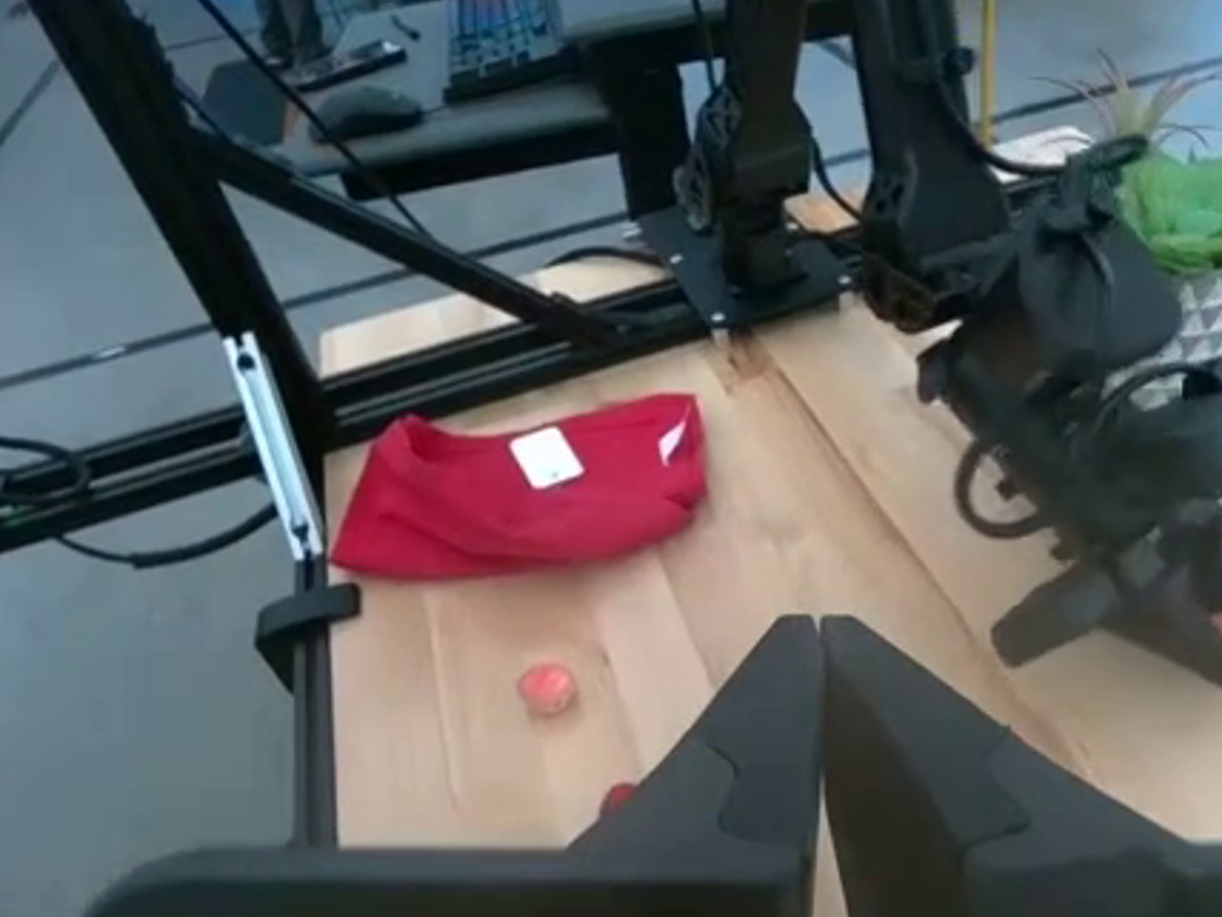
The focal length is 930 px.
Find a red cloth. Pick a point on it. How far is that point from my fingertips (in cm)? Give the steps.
Where the fingertips would meet: at (830, 643), depth ≈ 10.9 cm
Red cloth: at (446, 518), depth ≈ 54.7 cm
Forward = object depth − fingertip depth = 54.7 − 10.9 = 43.8 cm
Right of the fingertips ≈ -18.4 cm
Down from the fingertips ≈ 0.1 cm
Distance = √(forward² + right² + down²) = √(43.8² + (-18.4)² + 0.1²) = 47.5 cm
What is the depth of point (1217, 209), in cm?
49.2
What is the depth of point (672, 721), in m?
0.475
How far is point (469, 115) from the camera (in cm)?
99.1
